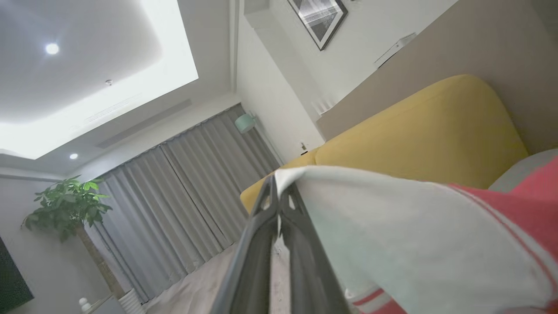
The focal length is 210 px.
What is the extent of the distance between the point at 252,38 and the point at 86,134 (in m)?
2.359

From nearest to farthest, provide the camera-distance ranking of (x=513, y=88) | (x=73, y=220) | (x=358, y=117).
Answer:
1. (x=513, y=88)
2. (x=358, y=117)
3. (x=73, y=220)

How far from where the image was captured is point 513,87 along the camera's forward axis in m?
0.691

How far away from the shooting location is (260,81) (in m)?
2.532

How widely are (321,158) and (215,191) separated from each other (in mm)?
2425

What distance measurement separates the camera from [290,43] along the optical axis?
2.063 meters

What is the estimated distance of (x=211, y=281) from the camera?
92.16 inches

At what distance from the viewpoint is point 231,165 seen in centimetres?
365.0

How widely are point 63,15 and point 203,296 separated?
2634mm

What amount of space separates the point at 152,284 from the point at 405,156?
378.2 centimetres

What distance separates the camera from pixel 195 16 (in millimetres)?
2011

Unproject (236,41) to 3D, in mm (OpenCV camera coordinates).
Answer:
(-489, -1464, 2463)

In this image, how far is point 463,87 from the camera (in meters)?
0.695

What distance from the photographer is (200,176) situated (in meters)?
3.506

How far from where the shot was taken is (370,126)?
1.026 meters

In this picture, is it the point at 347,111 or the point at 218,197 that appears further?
the point at 218,197

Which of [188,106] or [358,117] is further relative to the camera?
[188,106]

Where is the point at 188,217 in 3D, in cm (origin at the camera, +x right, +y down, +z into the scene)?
(-144.6, 81.4, 338.1)

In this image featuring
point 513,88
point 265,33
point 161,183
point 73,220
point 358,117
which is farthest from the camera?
point 161,183

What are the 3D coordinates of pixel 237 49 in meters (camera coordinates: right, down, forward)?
(-0.509, -1.438, 2.596)

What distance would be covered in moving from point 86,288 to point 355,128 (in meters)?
3.225

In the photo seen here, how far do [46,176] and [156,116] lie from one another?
1.613 meters

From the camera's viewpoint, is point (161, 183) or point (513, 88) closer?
point (513, 88)
